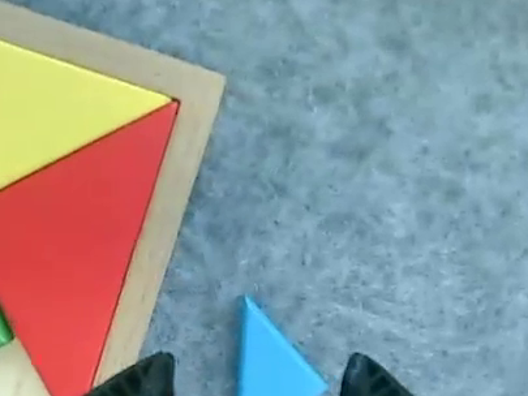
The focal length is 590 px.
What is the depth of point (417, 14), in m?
0.17
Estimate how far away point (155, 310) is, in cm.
17.6
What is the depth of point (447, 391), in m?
0.18
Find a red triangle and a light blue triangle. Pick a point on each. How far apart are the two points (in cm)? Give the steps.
Red triangle: at (51, 240), depth ≈ 16.4 cm
Light blue triangle: at (278, 383), depth ≈ 16.7 cm
Gap in the image plane ≈ 7.6 cm
Depth gap = 16.7 - 16.4 = 0.3 cm
Total distance = √(gap in the image plane² + depth gap²) = √(7.6² + 0.3²) = 7.6 cm
